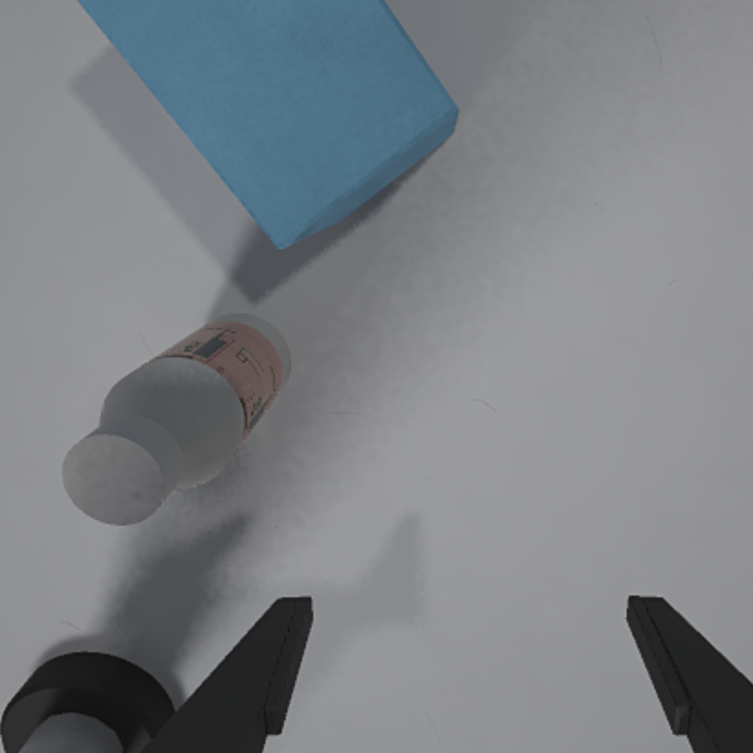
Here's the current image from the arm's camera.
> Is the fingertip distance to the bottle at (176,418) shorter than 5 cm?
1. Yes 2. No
2
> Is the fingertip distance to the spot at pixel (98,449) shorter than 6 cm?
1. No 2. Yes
1
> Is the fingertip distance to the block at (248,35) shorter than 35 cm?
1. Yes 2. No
1
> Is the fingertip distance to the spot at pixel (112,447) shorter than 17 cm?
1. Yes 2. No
1
